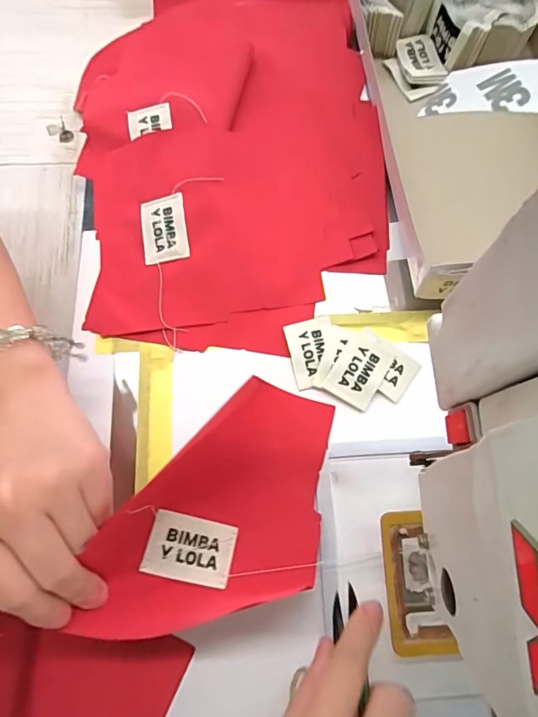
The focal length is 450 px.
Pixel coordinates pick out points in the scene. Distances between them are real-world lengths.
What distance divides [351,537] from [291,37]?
0.428m

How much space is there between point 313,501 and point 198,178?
24.6 cm

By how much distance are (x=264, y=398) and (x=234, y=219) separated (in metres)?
0.139

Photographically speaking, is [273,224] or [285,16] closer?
[273,224]

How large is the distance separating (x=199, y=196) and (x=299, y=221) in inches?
3.04

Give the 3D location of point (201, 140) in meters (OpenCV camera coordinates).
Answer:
(-0.051, -0.166, 0.348)

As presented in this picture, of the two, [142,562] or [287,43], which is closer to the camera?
[142,562]

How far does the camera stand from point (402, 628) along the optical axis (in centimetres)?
25.5

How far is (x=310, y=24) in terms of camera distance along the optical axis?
42.9cm

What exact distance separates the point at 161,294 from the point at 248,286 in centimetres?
6.4

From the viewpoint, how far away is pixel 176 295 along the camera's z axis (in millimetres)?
333

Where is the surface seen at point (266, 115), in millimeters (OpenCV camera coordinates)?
(-1, -197, 370)

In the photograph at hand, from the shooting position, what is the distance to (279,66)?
1.283ft

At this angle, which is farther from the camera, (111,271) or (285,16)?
(285,16)

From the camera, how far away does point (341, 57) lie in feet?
1.328

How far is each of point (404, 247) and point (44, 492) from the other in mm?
291

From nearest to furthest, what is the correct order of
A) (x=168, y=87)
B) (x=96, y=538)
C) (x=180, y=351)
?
(x=96, y=538), (x=180, y=351), (x=168, y=87)

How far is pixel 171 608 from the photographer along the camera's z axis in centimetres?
24.4

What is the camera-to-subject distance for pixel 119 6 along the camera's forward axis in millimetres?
446

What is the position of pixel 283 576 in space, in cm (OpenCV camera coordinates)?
(0.9, 12.9, 25.9)

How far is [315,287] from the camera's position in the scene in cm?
33.9

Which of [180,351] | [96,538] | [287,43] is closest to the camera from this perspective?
[96,538]

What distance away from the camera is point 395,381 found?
315 mm
